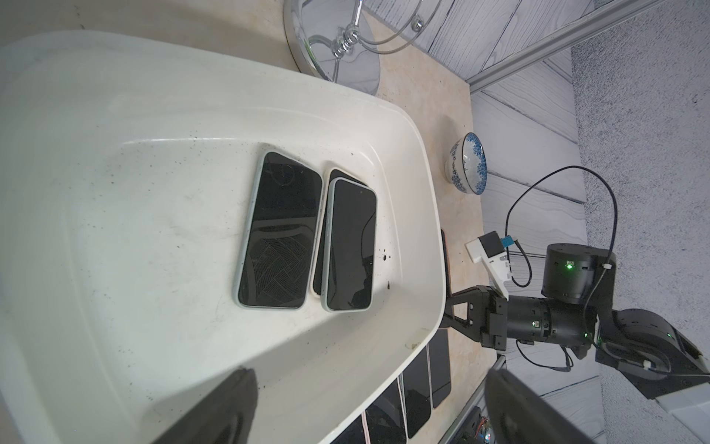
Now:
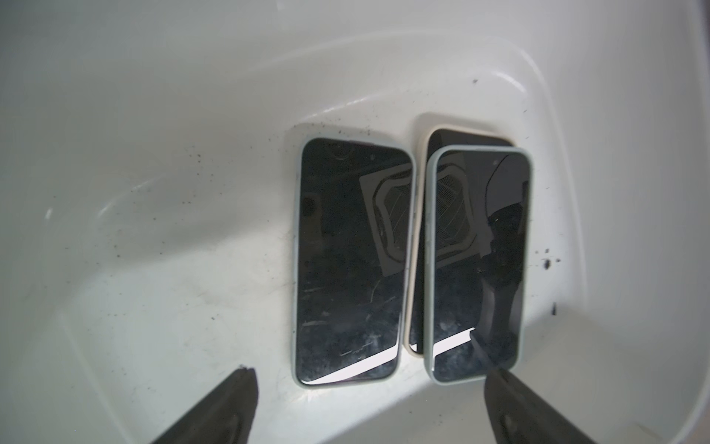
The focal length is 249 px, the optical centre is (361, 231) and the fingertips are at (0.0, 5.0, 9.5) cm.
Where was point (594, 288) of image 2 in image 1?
[405, 272]
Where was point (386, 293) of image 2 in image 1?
[300, 255]
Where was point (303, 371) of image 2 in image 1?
[242, 296]
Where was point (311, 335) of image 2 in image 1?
[252, 269]
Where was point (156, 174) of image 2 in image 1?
[163, 139]
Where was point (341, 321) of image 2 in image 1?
[273, 263]
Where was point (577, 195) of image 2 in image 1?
[396, 222]
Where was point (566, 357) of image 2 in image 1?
[393, 310]
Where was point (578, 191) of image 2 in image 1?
[396, 220]
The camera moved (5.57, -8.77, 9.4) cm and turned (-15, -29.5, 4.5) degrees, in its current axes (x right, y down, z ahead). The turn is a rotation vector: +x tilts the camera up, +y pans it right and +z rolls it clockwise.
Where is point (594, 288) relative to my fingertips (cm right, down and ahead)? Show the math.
Match in image 1: (405, 272)
Lens distortion: small
Corrected for the turn = (405, 272) rotated by (15, 29.5, -4.5) degrees = (567, 196)
Shift in y = 196 - 288 = -92 px
Pixels from centre = 196 - 231 = -35 px
Depth = (focal length * move down - pixels from centre * move ahead) / shift = (249 * (-8.77) - (-35) * 9.4) / (-92) = (-2183.73 - (-329)) / (-92) = -1854.73 / (-92) = 20.2 cm
Right of the camera ~ 19.0 cm
Down from the camera ~ 4.3 cm
From the fingertips = (right, down, depth) - fingertips = (19.0, 4.3, 20.2) - (0.0, 5.0, 9.5) = (19.0, -0.7, 10.7) cm
Between the fingers? no
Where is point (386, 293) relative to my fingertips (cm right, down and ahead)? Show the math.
Match in image 1: (300, 255)
Lens distortion: small
Corrected for the turn = (300, 255) rotated by (15, 29.5, -4.5) degrees = (431, 187)
Shift in y = 187 - 293 = -106 px
Pixels from centre = 187 - 231 = -44 px
Depth = (focal length * move down - pixels from centre * move ahead) / shift = (249 * (-8.77) - (-44) * 9.4) / (-106) = (-2183.73 - (-413.6)) / (-106) = -1770.13 / (-106) = 16.7 cm
Right of the camera ~ 1.7 cm
Down from the camera ~ 3.9 cm
From the fingertips = (right, down, depth) - fingertips = (1.7, 3.9, 16.7) - (0.0, 5.0, 9.5) = (1.7, -1.1, 7.2) cm
Between the fingers? no
